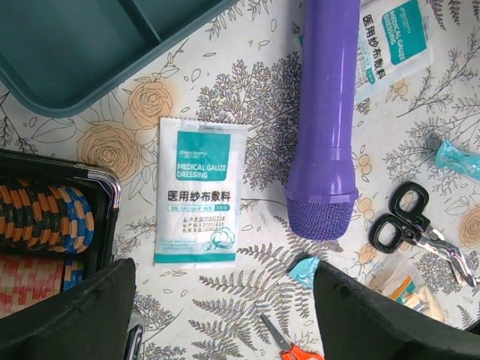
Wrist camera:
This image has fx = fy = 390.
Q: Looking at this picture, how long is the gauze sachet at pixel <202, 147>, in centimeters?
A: About 9.9 centimeters.
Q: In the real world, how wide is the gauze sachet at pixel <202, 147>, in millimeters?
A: About 58 millimeters.
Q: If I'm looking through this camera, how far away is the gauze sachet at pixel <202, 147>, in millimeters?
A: About 253 millimeters.
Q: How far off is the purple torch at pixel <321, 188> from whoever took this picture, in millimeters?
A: About 243 millimeters.
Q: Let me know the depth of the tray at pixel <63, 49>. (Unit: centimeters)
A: About 21.5 centimeters.
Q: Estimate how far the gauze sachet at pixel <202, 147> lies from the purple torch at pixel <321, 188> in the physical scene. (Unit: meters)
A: About 0.081 meters.
